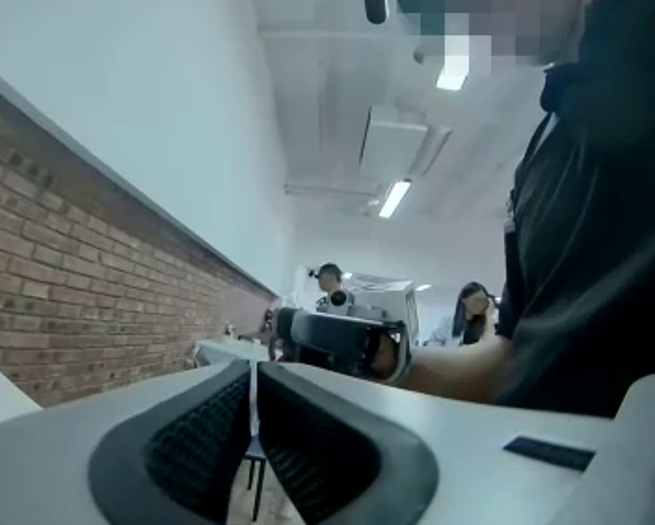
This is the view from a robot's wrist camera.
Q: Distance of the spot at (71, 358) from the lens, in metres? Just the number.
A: 0.787
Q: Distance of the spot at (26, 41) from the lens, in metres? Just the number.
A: 0.277
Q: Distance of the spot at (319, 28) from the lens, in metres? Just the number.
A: 1.805
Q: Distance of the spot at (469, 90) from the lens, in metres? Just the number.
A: 2.385
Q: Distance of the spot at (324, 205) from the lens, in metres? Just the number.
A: 5.094
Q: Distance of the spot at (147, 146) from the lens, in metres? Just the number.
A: 0.863
